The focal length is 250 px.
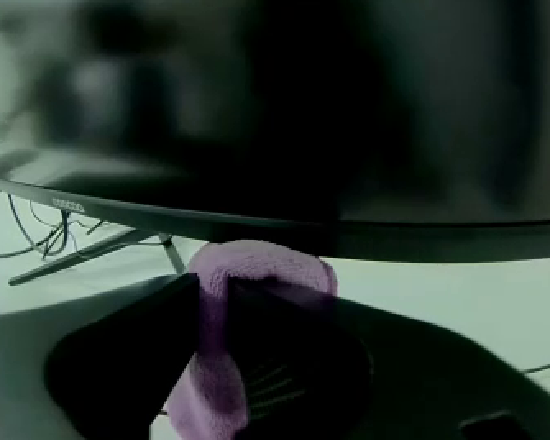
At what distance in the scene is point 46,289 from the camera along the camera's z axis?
0.768 feet

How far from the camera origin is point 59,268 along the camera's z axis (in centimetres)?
25.5

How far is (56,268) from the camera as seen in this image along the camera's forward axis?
0.253 metres

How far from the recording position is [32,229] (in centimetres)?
29.1

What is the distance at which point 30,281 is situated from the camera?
0.779ft

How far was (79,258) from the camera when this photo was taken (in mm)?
264

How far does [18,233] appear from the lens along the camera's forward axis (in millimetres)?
282

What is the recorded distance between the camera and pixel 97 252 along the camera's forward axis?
0.272m

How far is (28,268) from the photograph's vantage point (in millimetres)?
247
